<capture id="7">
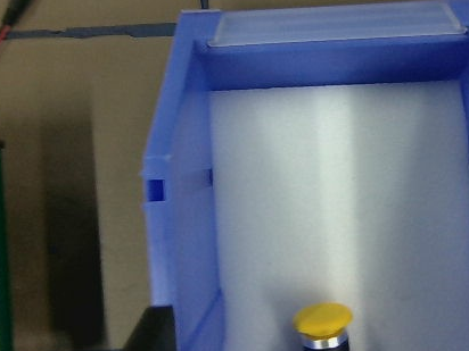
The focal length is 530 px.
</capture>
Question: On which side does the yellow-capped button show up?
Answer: Right

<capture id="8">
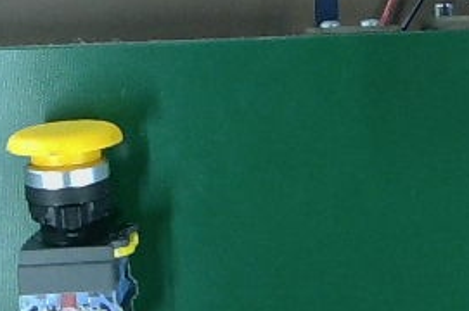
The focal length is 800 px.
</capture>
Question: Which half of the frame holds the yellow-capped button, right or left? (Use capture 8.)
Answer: Left

